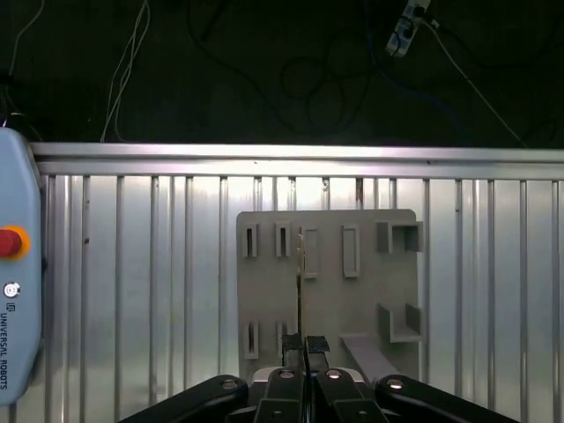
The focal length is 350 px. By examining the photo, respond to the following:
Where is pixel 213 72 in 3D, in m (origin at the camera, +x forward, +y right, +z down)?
(1.245, -0.239, -0.516)

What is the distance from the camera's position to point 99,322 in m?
0.400

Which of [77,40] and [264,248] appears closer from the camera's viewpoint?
[264,248]

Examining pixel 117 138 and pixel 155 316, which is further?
pixel 117 138

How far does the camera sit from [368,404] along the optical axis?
3.80 inches

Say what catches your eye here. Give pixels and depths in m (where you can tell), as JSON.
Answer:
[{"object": "plate", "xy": [326, 308], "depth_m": 0.399}, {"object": "light-blue pendant", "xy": [13, 292], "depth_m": 0.363}, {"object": "stick", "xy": [301, 274]}]

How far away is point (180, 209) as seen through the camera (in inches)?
15.97

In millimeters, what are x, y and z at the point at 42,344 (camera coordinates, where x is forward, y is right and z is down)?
(397, -274, 147)

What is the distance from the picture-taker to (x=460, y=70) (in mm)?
1276

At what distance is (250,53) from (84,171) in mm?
1010

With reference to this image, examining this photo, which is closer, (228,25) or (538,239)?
(538,239)

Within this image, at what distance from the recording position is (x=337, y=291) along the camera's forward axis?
0.399 meters

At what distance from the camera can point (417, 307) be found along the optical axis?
0.402 meters

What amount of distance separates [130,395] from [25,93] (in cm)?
128.8

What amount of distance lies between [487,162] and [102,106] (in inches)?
49.08

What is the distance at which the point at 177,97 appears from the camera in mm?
1239

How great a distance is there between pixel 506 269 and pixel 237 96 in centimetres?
105.5

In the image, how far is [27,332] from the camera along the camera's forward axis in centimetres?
36.4
